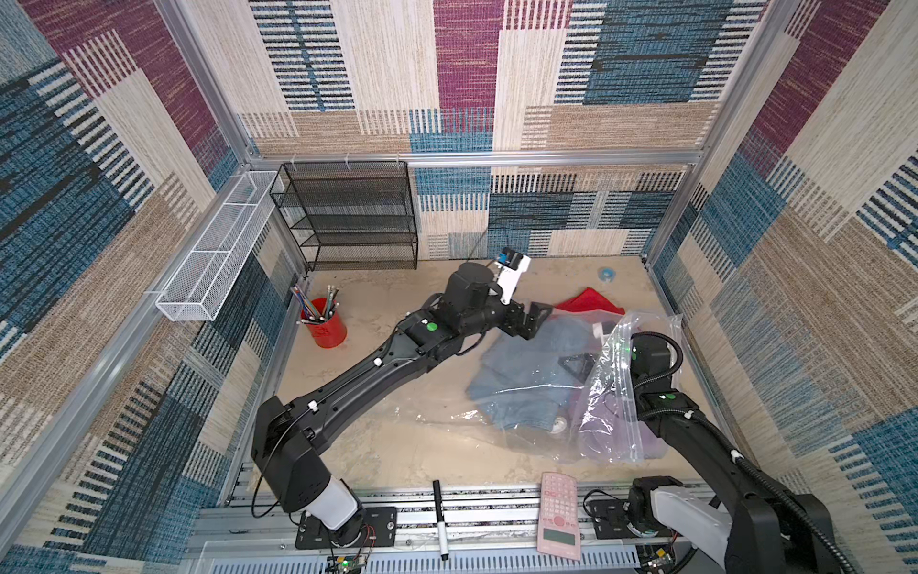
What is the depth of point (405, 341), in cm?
52.0
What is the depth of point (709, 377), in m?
0.989
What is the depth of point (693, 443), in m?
0.537
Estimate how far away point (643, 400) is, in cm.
64.2
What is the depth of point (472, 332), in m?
0.616
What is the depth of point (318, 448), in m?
0.408
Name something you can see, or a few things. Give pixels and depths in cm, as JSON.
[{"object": "blue tape roll", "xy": [606, 274], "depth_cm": 118.8}, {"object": "pink calculator", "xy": [558, 500], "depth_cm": 76.6}, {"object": "pens in cup", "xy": [313, 317], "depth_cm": 89.3}, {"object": "red pen cup", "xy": [330, 332], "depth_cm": 98.3}]
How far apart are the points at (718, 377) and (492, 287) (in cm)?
79.0
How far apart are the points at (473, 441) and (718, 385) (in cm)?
66.6
